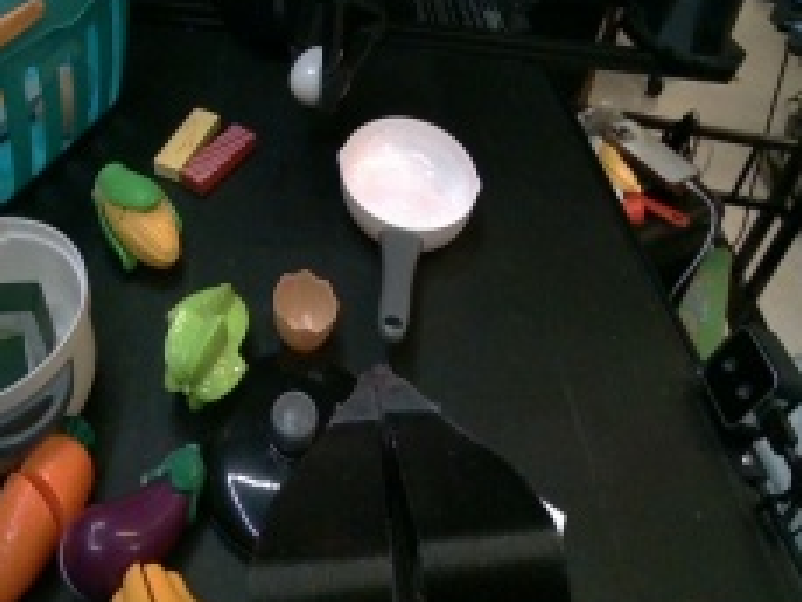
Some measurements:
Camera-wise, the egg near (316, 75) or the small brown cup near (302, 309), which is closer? The small brown cup
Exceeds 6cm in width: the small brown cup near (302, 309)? No
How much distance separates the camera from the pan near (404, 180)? About 48.3cm
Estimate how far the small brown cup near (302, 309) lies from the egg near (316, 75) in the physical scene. About 15.7cm
